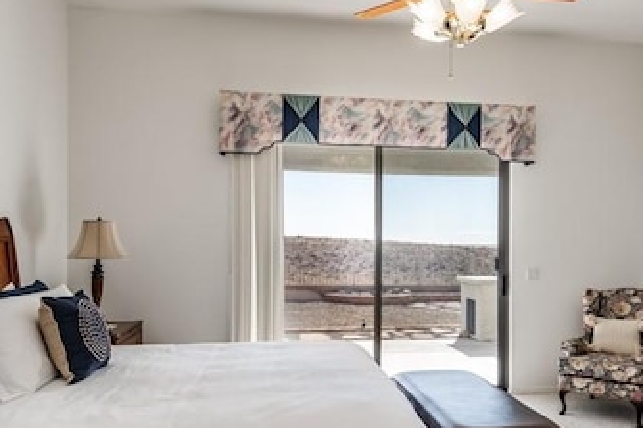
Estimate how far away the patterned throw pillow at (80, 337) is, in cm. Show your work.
Edges: (46, 296), (76, 383)
Real size ≈ 38.5 cm
Size in pixels = √((76 - 46)² + (383 - 296)²) = 92 px
Focal length ≈ 610 px
Depth = focal length · real size / size in pixels = 610 · 38.5 / 92 = 255.3 cm
